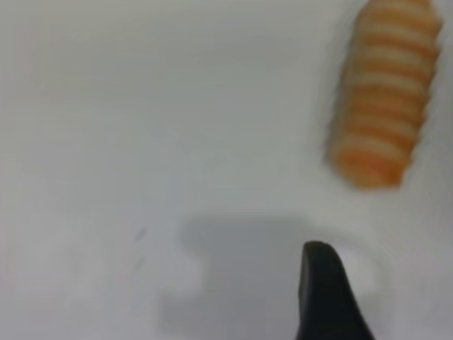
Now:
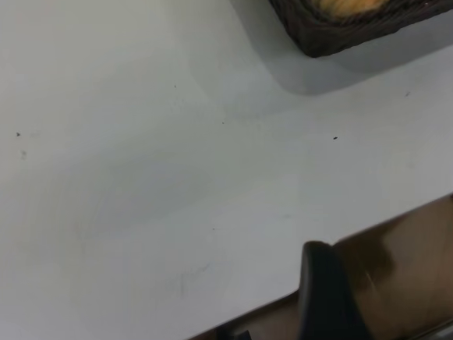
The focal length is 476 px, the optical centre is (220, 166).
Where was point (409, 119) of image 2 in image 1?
out of view
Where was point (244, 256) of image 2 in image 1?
out of view
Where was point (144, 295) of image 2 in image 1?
out of view
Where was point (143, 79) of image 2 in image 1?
[309, 207]
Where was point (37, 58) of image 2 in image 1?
[194, 136]
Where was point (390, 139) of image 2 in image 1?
out of view
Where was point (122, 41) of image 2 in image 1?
[299, 145]
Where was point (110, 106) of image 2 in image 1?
[258, 228]
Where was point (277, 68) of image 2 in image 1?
out of view
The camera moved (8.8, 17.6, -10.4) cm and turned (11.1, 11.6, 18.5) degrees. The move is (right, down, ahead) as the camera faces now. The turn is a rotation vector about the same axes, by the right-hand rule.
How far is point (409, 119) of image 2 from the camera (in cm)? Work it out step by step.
Match in image 1: out of view, so can't triangulate
Estimated depth: about 45.8 cm
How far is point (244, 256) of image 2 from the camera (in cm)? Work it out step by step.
Match in image 1: out of view, so can't triangulate
Estimated depth: about 41.1 cm
